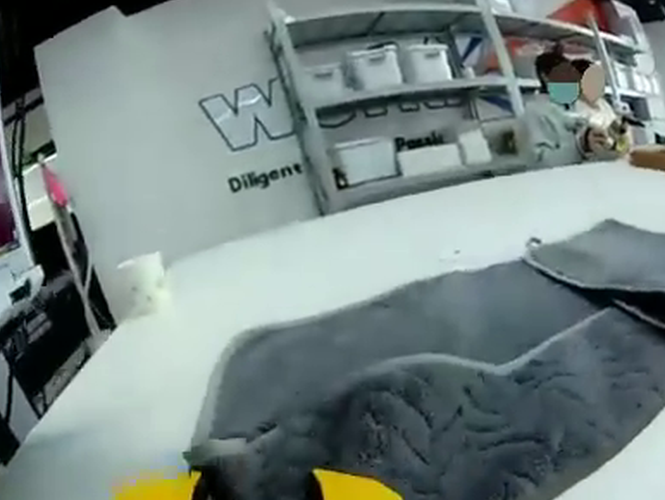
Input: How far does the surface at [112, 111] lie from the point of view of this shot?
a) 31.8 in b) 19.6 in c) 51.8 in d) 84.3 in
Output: d
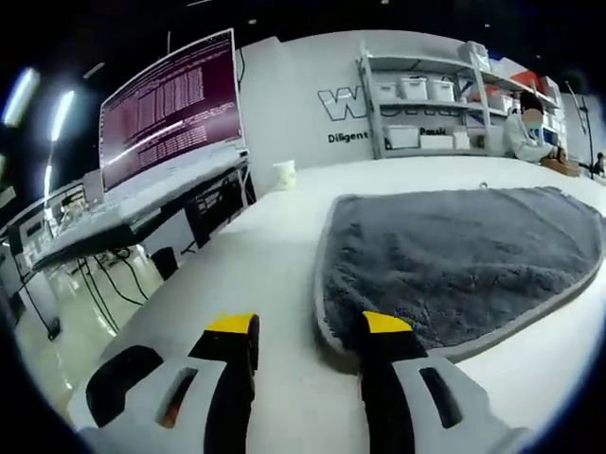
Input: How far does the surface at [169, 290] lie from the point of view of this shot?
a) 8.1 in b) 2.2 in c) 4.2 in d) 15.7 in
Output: a
